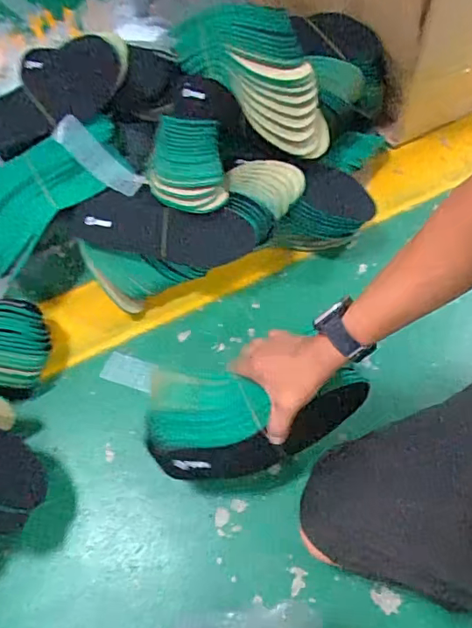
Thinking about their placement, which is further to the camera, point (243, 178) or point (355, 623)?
point (243, 178)

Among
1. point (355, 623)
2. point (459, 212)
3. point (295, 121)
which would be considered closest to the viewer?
point (459, 212)

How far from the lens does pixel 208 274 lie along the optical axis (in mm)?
805

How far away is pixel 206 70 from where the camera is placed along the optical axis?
814mm

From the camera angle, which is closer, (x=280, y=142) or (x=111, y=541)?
(x=111, y=541)

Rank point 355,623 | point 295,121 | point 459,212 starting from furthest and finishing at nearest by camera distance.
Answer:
point 295,121 > point 355,623 > point 459,212

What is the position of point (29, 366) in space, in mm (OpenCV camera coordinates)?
(-285, 73, 719)

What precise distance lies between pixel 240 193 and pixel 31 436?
45.4 cm

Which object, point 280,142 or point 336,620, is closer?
point 336,620

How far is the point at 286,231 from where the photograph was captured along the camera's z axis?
808mm

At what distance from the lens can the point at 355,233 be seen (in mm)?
835

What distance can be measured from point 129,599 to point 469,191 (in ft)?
1.886

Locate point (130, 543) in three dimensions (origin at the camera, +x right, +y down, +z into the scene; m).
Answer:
(-0.134, 0.292, 0.642)

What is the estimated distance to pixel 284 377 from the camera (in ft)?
1.756

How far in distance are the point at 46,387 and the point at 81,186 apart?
0.306 m

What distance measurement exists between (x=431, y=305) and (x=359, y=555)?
10.17 inches

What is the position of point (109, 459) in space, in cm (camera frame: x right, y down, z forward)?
(-17.1, 19.9, 69.6)

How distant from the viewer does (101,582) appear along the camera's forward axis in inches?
24.33

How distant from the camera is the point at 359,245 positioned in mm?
834

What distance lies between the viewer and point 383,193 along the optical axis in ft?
2.908

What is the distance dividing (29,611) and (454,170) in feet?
3.049

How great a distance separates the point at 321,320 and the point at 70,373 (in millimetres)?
415

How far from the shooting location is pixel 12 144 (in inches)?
32.23
